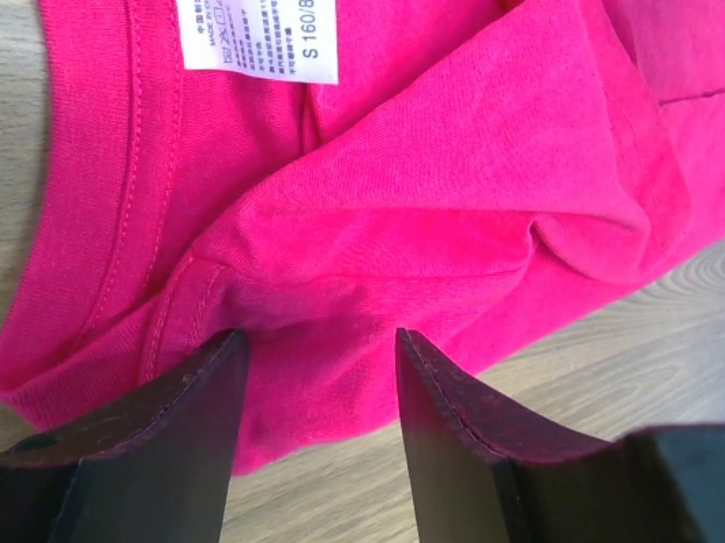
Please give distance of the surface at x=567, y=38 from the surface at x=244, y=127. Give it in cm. 10.1cm.
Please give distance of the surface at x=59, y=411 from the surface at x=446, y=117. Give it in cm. 12.3cm.
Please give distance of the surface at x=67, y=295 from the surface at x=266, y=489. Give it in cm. 9.3cm.
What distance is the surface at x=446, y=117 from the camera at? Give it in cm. 15.1cm.
